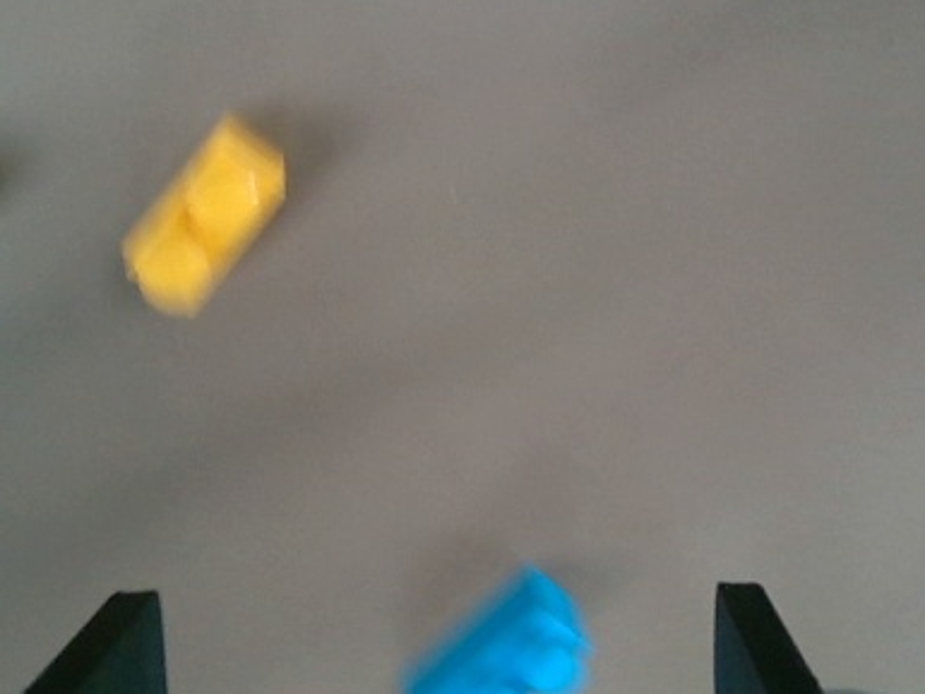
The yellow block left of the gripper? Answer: yep
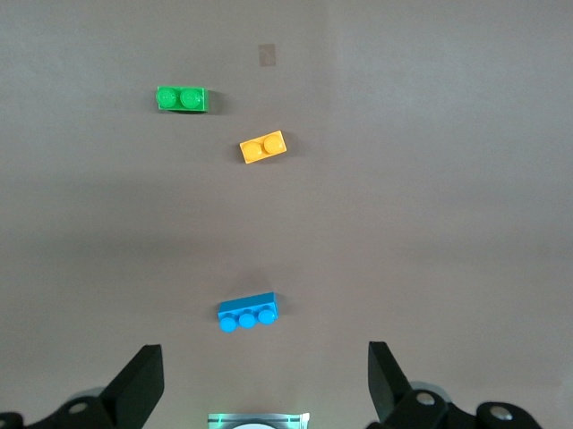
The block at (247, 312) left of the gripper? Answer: yep
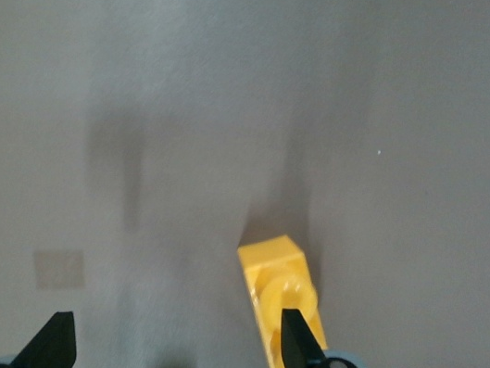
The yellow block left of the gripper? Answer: nope
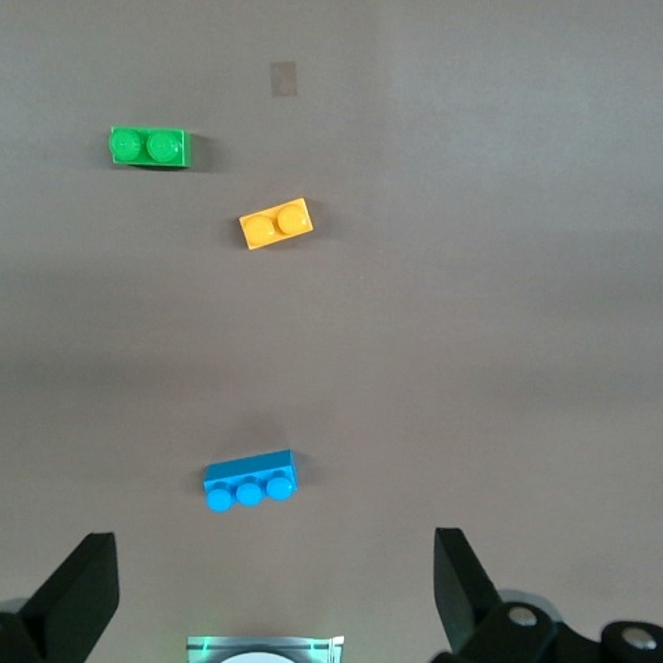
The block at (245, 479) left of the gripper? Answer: yep
